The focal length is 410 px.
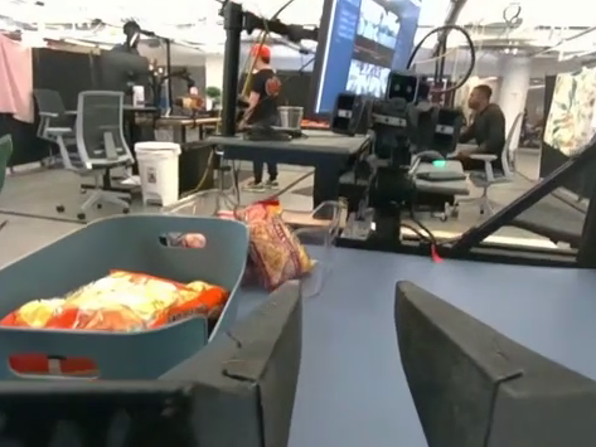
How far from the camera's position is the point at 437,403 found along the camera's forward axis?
77mm

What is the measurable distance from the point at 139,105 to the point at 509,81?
12.842ft

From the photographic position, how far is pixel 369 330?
0.492 meters

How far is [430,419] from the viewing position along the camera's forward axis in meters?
0.082

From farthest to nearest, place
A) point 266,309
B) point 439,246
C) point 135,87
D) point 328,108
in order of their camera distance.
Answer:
point 135,87
point 328,108
point 439,246
point 266,309

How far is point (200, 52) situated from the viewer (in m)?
4.639

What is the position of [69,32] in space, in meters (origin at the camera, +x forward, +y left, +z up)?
(4.810, 2.650, 2.226)

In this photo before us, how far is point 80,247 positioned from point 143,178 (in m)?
3.720

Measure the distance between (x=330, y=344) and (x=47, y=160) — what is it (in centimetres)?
588.4

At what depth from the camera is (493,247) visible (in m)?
0.737

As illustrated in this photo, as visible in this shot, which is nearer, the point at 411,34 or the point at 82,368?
the point at 82,368

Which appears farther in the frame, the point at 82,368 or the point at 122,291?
the point at 122,291

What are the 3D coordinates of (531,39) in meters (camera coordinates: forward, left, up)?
(4.157, -2.437, 1.923)

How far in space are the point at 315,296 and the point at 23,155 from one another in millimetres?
5673

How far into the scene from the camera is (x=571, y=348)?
0.455 meters

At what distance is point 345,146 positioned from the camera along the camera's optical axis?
1176mm

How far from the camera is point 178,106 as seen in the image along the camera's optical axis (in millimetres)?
4572

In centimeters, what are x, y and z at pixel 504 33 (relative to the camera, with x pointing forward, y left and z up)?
(420.0, -217.6, 200.3)

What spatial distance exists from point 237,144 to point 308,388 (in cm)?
97.4

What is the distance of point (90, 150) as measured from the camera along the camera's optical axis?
3685mm

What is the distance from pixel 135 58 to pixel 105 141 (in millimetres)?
947

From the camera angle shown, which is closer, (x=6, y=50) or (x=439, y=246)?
(x=439, y=246)

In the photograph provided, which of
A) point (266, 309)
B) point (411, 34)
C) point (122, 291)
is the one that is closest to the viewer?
point (266, 309)
